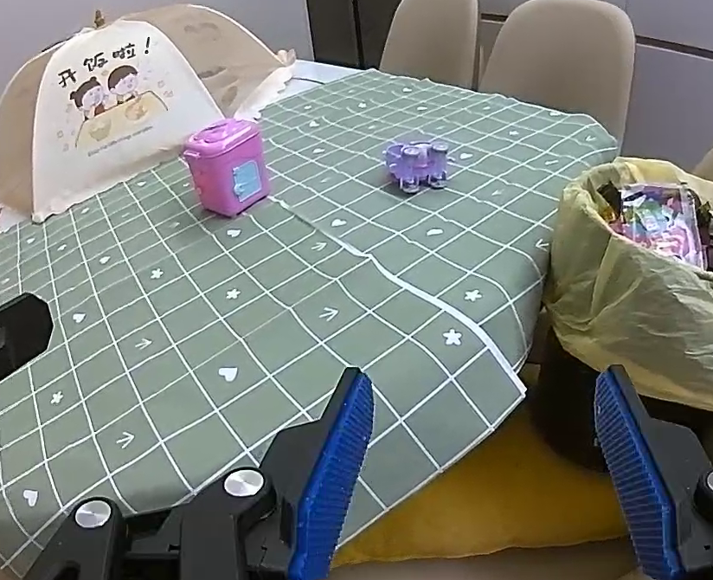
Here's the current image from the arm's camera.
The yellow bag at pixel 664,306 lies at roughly 333 millimeters from the camera.
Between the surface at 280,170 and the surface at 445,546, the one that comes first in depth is the surface at 445,546.
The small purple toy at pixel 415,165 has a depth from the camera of 590 millimeters.
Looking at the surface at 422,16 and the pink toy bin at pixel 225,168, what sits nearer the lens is the pink toy bin at pixel 225,168.
